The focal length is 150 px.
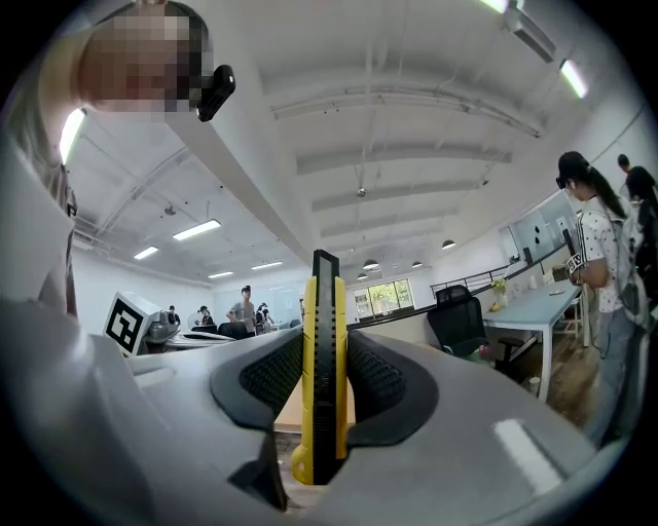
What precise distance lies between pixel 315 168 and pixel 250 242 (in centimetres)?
371.7

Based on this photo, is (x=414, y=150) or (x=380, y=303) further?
(x=380, y=303)

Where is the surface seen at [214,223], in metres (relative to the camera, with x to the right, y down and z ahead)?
(-1.995, -0.598, 2.306)

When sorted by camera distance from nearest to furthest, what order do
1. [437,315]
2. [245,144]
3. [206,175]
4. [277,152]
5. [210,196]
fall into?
1. [245,144]
2. [437,315]
3. [277,152]
4. [206,175]
5. [210,196]

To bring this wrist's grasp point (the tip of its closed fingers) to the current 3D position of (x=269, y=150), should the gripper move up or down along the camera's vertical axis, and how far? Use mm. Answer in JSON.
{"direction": "up", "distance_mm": 1269}

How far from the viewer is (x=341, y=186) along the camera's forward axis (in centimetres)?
343.2

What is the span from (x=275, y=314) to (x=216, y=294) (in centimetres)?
283.2

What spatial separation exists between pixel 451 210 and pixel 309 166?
5693 mm

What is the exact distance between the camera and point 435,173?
3219mm

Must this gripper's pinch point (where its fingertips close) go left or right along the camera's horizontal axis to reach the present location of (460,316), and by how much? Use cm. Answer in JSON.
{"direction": "right", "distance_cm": 111.0}

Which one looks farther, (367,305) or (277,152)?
(367,305)

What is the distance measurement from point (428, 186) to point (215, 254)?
7.577m

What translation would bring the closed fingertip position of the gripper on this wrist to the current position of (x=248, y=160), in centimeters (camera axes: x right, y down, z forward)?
(-60.5, -78.8, 87.7)

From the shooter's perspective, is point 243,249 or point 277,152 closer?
point 277,152

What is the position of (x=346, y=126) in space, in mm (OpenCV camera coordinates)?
(278, -2054, 1997)

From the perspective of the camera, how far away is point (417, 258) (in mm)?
6543

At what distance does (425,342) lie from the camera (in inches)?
44.86

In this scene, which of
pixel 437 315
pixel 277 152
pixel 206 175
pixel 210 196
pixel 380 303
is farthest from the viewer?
pixel 380 303

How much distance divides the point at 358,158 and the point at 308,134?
3.197ft

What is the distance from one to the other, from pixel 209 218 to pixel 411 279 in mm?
7652

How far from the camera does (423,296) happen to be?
6.011 m

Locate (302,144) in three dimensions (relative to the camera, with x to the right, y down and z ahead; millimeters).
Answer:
(-435, -1869, 2202)

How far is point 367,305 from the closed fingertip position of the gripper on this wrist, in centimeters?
710.8

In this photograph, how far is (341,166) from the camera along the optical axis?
8.388 ft

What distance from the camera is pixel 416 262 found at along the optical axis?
249.42 inches

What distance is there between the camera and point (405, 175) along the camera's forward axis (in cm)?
328.0

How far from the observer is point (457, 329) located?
3.283 feet
